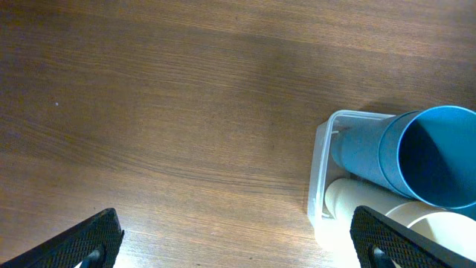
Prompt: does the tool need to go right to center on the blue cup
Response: Yes.

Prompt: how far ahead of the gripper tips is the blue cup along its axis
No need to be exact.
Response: 7 inches.

